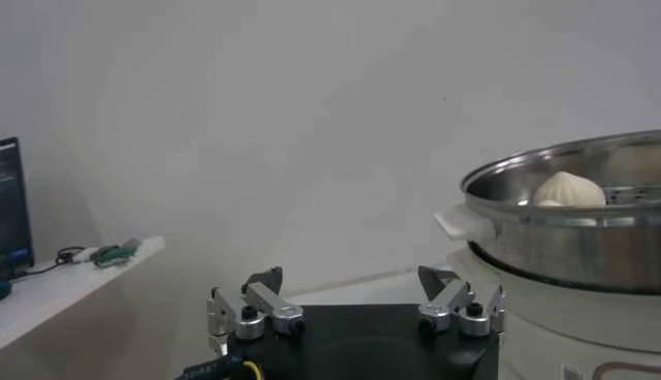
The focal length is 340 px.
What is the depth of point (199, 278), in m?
0.77
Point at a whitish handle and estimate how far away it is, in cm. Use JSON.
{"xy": [467, 226], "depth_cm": 35.6}
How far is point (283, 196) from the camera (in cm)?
71.0
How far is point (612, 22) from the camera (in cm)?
58.1
